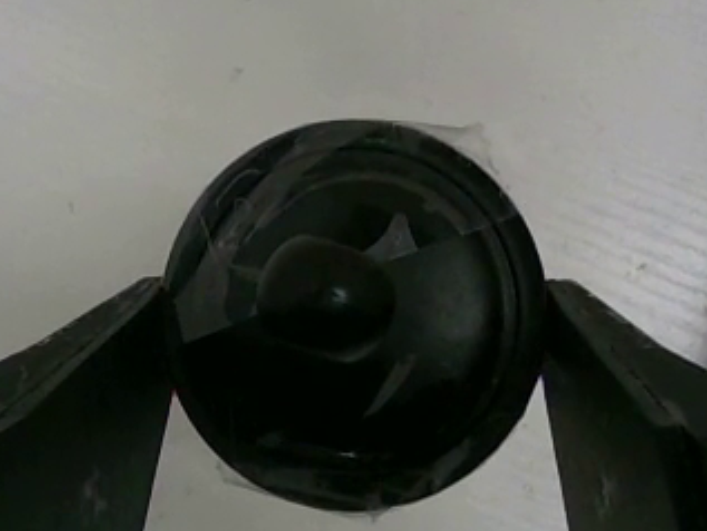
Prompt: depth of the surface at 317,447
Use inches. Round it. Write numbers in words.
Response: Five inches

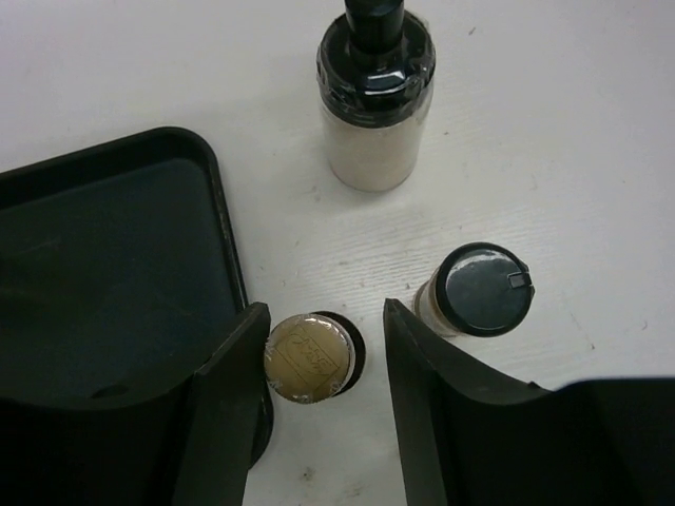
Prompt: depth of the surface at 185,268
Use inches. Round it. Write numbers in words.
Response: Twelve inches

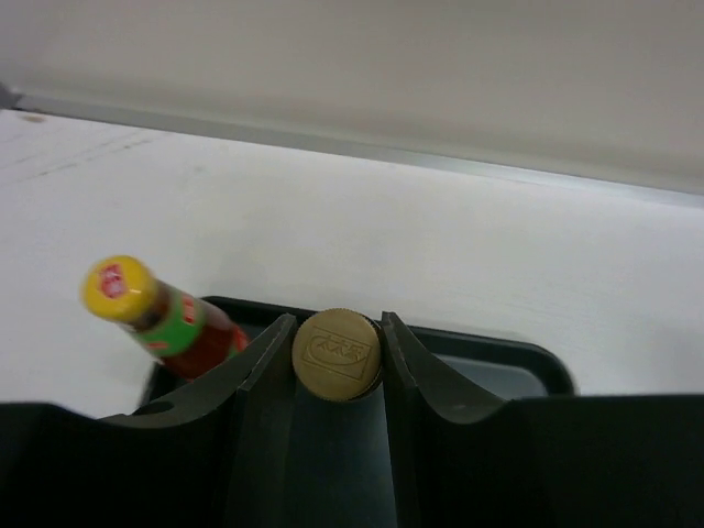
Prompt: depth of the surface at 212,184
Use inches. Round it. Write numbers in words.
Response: Nineteen inches

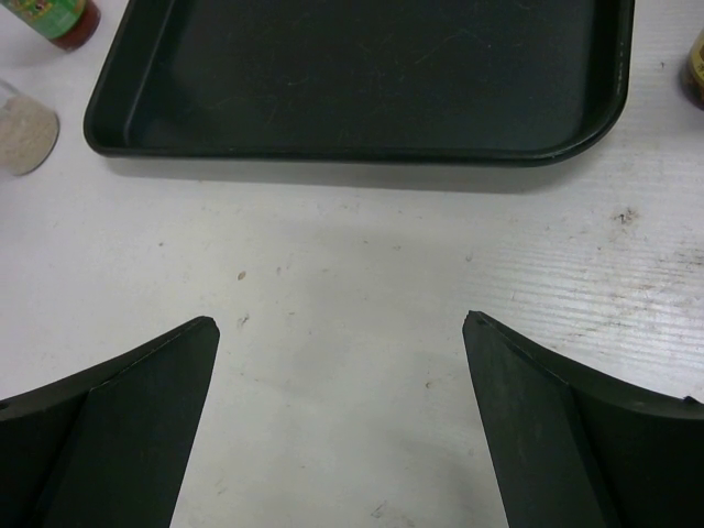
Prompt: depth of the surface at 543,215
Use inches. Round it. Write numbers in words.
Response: Eight inches

